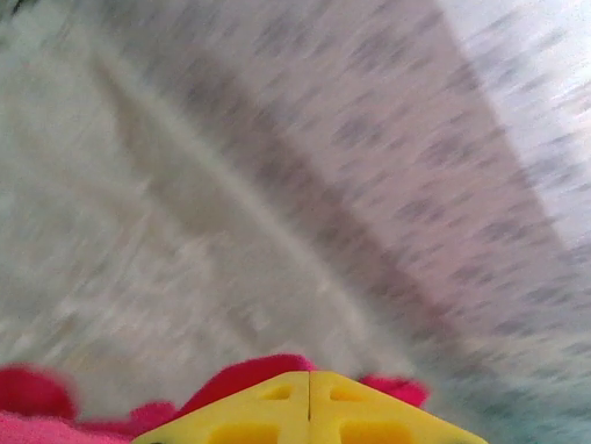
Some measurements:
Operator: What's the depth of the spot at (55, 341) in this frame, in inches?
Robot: Approximately 14.4 inches.
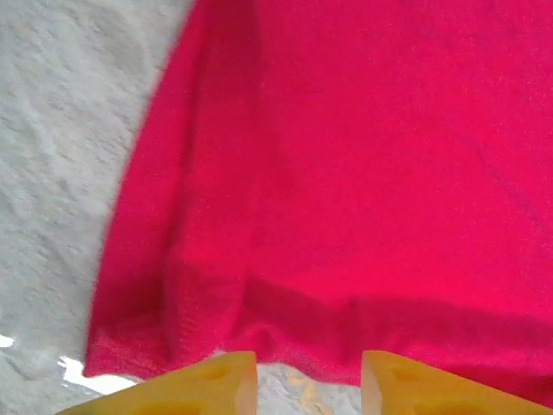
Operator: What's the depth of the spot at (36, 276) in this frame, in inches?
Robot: Approximately 6.6 inches.
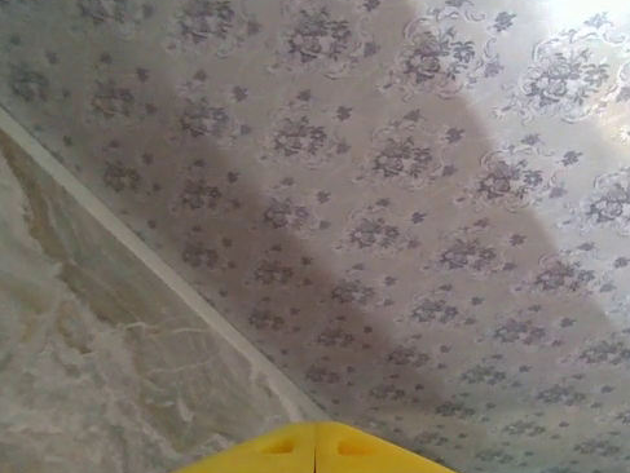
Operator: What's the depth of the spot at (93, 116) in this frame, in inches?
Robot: Approximately 18.5 inches.
